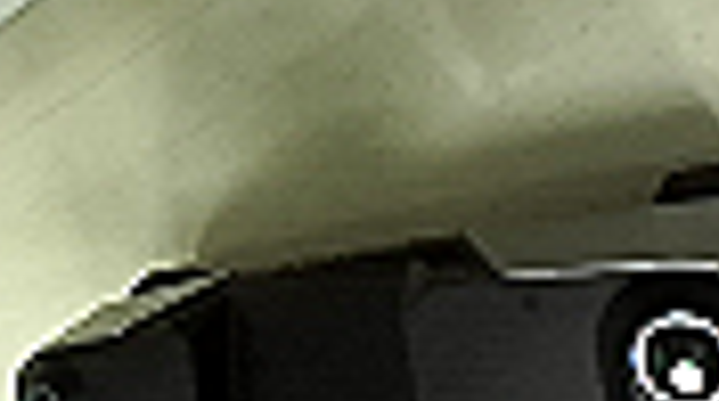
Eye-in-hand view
1. Estimate how far from the lens point x=665, y=388 is. I need it in cm.
43.6 centimetres.
2. How long would a straight line from point x=249, y=200 to point x=706, y=380 be (cm)?
62.1 centimetres.
3. Give the 3D distance separating point x=36, y=192 and point x=4, y=306. I need it in cm.
21.3 centimetres.
4. From where the camera is, is point x=347, y=135 the more distant one compared to point x=36, y=192? Write 1 for yes and 0 for no.
0
5. Relative to the camera, is point x=257, y=36 nearer than point x=4, y=306? Write 1 for yes and 0 for no.
1
6. Distance of point x=706, y=380 from the lens (cm)?
42.3 centimetres.
7. Estimate the real-world distance between point x=665, y=388 and point x=257, y=36. I need it in cm.
63.6 centimetres.
